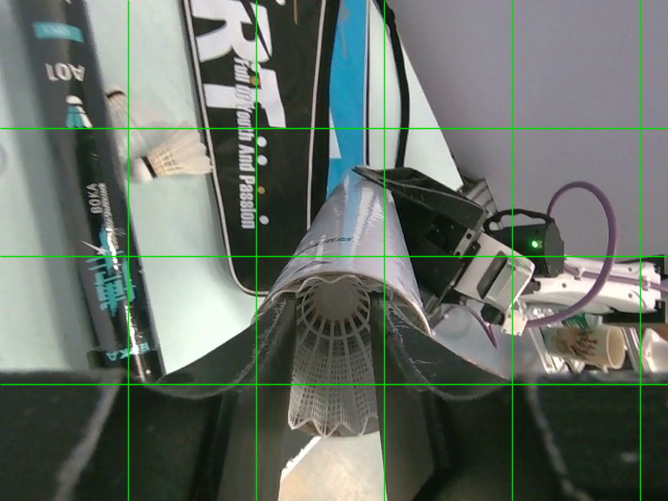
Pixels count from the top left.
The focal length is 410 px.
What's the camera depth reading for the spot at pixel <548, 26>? 25.2 inches
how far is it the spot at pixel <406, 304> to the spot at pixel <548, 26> 27.6 inches
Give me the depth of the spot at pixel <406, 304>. 5.3 inches
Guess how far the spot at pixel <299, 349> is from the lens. 6.6 inches
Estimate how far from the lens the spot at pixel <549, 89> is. 27.0 inches
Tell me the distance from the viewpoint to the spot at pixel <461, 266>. 14.8 inches
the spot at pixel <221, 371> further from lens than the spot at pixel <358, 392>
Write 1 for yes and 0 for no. 0
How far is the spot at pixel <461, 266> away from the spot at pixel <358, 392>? 9.6 inches
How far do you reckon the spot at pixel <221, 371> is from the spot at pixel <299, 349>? 3.6 inches
